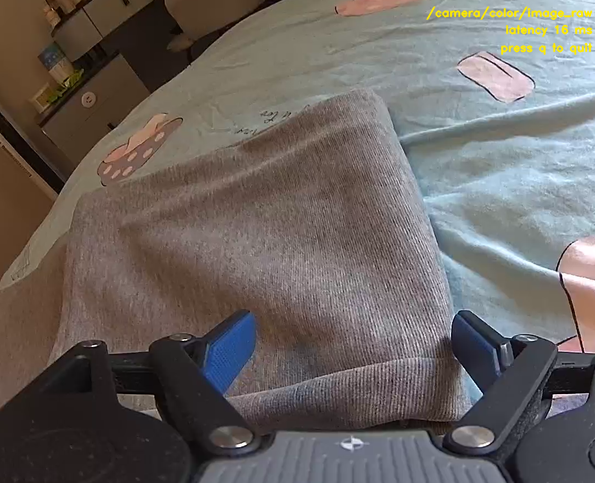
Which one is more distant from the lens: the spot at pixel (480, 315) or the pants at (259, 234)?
Farther: the pants at (259, 234)

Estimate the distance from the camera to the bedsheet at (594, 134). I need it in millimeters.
The depth is 195 millimeters.

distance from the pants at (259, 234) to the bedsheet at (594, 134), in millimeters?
The distance is about 212 millimeters.

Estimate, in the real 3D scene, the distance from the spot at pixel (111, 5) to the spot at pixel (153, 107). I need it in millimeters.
~1015 millimeters

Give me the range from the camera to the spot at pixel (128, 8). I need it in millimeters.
1272 millimeters, roughly.

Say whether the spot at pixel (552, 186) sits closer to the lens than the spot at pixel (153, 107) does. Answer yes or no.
yes

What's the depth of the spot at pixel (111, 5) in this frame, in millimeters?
The camera is 1234 millimeters from the spot at pixel (111, 5).

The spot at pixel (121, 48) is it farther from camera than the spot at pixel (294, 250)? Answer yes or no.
yes

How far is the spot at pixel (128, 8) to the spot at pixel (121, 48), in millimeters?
The distance is about 163 millimeters.

